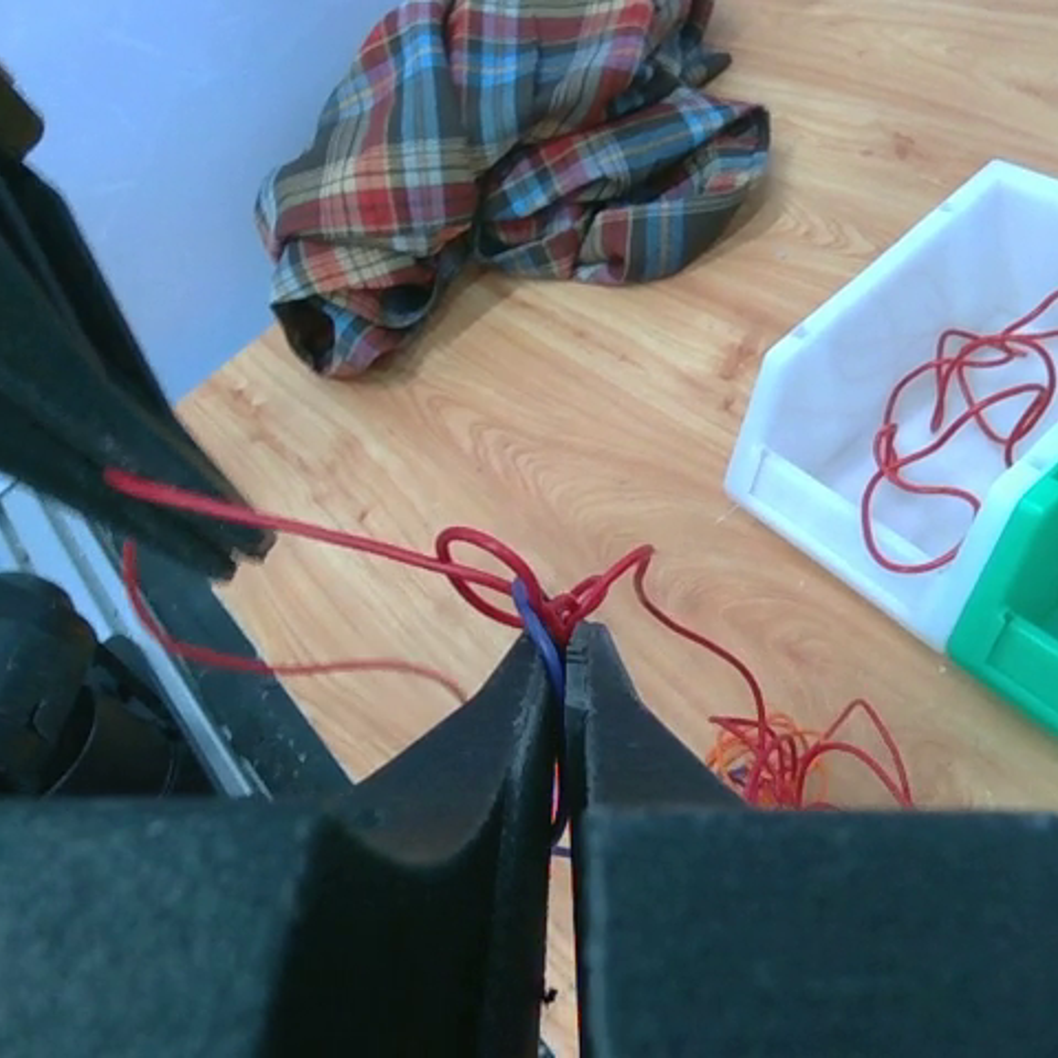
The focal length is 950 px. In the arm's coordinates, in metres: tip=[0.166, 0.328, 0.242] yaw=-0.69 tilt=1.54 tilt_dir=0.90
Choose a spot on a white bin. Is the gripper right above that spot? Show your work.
White bin: at (1023, 236)
Going straight down, the gripper lands at: (801, 983)
Gap right in the image ≈ 0.140 m
Gap up in the image ≈ 0.278 m
Image right, in the arm's axes = (cos(yaw), sin(yaw)) = (cos(-0.69), sin(-0.69)) = (0.771, -0.637)
Image up, in the arm's axes = (-sin(yaw), cos(yaw)) = (0.637, 0.771)
Move = gap right × image right + gap up × image up = 0.140 × (0.771, -0.637) + 0.278 × (0.637, 0.771) = (0.285, 0.125) m
Goal = tip + move = (0.166, 0.328) + (0.285, 0.125) = (0.451, 0.453) m
Length of the move = √(0.285² + 0.125²) = 0.311 m
Lined up (within 0.02 m)? 0.311 ≥ 0.02, so no
